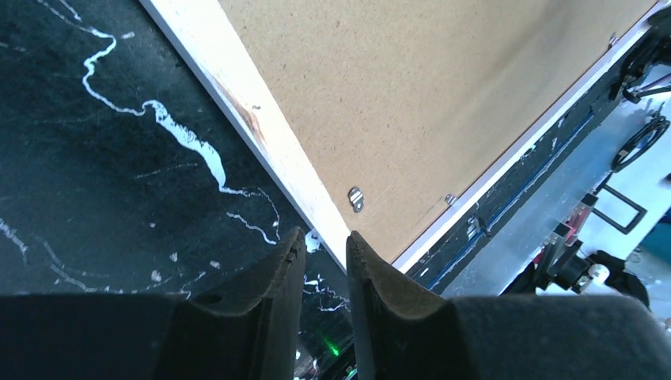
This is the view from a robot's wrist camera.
Can you tell how far point <212, 131> is from the camera? Roughly is fine.
Answer: Approx. 0.13 m
So how far away from us is point <665, 202> in this picture? Roughly is fine.
Answer: Approx. 2.04 m
How far back from the lens is point <585, 278>? Roughly is fine.
Answer: Approx. 1.04 m
Distance from point <212, 131> to point <665, 202>? Roughly is fine.
Answer: Approx. 2.81 m
How far away does point <395, 185> sit from the point where this was shot? Roughly is fine.
Answer: Approx. 0.22 m
How far back from the lens is point <272, 303>? Roughly is fine.
Answer: Approx. 0.07 m
